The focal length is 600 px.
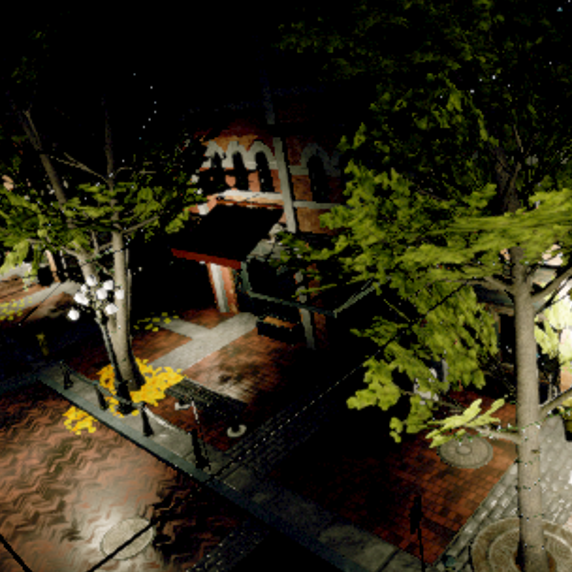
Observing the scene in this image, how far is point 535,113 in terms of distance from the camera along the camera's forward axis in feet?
16.2

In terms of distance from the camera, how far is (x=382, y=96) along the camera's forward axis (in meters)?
6.11

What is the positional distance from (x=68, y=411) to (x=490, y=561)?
10945mm

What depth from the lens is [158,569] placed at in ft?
35.3

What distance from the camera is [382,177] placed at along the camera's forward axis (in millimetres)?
6353

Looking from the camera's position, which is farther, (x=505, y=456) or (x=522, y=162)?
(x=505, y=456)

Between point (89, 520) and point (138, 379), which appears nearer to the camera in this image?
point (89, 520)

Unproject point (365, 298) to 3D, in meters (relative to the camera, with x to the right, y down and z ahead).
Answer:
(2.12, 0.28, 16.28)

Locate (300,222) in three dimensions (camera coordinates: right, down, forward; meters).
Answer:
(0.34, -1.66, 15.46)

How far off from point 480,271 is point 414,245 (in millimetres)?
1158

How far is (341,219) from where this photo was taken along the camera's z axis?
19.9 feet

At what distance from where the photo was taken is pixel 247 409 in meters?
14.6

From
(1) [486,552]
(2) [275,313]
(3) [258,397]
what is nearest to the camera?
(1) [486,552]

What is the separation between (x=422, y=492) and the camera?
37.2ft

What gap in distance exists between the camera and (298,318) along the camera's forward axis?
18045mm

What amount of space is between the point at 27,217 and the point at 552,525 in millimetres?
10648

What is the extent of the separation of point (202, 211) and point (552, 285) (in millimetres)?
13030

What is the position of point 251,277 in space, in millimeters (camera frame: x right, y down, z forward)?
(-1117, -314, 18887)

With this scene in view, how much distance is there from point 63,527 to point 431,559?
7019mm

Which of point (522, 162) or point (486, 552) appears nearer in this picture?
point (522, 162)

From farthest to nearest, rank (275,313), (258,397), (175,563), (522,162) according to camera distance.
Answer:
(275,313) → (258,397) → (175,563) → (522,162)

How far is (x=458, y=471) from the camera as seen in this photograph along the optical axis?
460 inches

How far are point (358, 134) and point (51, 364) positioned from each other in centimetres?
1509
